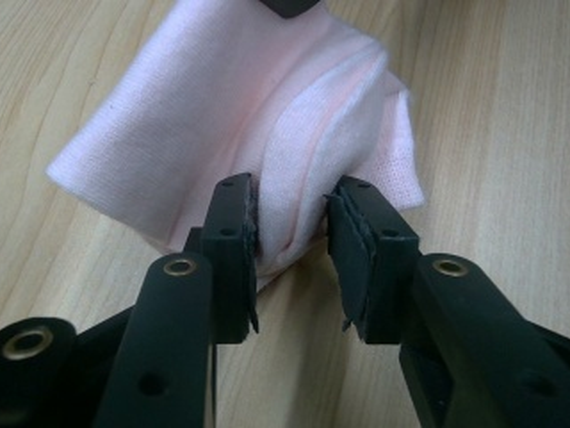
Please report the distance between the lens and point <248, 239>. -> 0.076 metres.
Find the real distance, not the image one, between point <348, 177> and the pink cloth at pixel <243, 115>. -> 0.029 metres.
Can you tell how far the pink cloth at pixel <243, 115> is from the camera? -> 0.094 metres.
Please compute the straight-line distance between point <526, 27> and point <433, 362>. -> 0.139 metres.
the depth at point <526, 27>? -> 0.147 metres.
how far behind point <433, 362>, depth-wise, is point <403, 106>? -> 0.031 metres.
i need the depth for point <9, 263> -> 0.125 metres.
